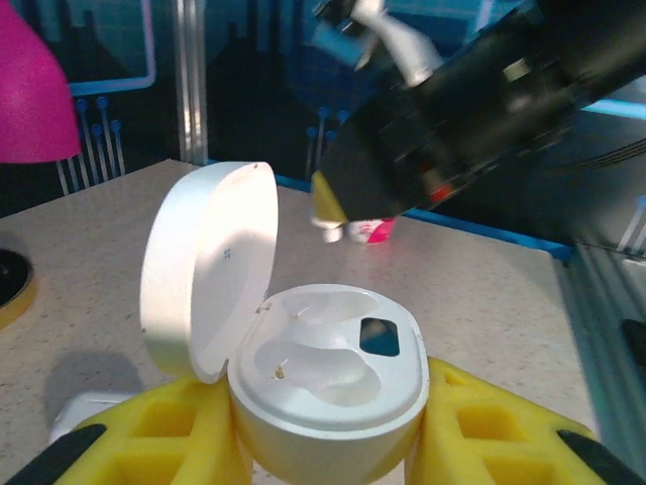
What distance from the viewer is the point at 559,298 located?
0.480 meters

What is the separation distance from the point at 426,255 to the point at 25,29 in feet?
1.574

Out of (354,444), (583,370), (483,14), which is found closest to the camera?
(354,444)

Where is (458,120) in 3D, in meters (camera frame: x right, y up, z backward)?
(0.064, 0.057, -0.183)

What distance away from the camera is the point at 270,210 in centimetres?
10.5

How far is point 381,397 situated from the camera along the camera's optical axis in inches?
2.59

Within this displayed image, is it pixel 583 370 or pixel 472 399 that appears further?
pixel 583 370

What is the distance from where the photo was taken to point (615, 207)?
0.589 m

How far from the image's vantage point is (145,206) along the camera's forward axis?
1.923ft

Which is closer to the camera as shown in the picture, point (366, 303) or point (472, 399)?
point (472, 399)

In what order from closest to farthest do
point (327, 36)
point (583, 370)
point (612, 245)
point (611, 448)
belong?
point (327, 36), point (611, 448), point (583, 370), point (612, 245)

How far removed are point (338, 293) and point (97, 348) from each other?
0.319m

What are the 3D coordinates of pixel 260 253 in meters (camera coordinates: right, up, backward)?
(-0.017, -0.003, -0.106)

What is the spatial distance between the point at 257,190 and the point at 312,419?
0.183ft

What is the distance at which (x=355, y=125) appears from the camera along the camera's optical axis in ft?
0.674

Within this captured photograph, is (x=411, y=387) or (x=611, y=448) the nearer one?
(x=411, y=387)

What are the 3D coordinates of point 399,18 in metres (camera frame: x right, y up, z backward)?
(0.117, 0.341, -0.596)

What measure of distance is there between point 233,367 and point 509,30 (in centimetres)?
17.9

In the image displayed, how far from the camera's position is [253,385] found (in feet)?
0.219

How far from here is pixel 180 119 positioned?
30.34 inches

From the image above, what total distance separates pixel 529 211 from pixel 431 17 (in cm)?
33.8

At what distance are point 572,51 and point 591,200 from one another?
54.1 centimetres

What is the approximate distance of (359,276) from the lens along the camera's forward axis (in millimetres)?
479
